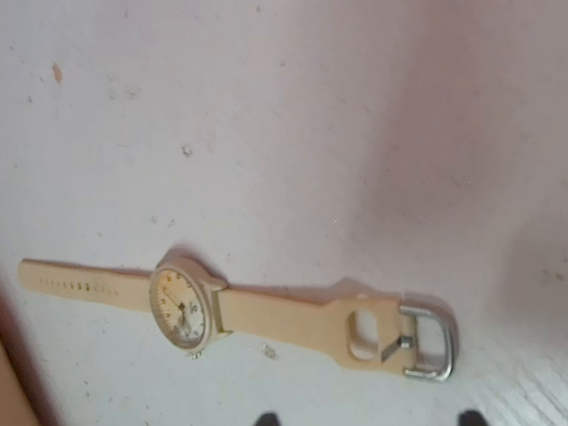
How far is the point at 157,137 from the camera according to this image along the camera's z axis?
6.94 inches

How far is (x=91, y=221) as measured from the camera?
216 millimetres

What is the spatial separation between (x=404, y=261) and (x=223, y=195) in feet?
0.22

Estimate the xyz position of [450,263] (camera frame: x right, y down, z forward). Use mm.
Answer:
(44, 12, 114)

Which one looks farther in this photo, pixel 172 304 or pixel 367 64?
pixel 172 304

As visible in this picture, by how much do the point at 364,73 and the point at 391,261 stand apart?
0.161 feet

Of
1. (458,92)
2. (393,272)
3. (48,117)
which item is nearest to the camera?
(458,92)

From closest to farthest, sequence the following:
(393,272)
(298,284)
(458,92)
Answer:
(458,92) < (393,272) < (298,284)

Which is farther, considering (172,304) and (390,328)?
(172,304)

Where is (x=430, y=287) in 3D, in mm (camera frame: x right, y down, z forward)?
(40, 19, 119)

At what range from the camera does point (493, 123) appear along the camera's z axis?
0.322 feet

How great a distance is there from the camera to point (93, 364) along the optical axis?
0.805 feet

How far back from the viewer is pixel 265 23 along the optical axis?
0.13m

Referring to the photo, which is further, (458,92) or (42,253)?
(42,253)

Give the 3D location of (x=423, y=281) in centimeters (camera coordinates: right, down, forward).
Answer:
(3.9, 1.8, 12.0)

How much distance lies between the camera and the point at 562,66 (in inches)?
3.38

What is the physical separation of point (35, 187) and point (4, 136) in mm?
30

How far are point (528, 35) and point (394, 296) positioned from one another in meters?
0.07

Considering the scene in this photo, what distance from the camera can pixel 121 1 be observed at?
17.2cm

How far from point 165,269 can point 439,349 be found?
0.11 metres

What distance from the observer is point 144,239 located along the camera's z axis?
0.20 metres

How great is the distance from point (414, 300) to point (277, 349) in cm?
5.8

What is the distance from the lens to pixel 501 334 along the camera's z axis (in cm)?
10.9
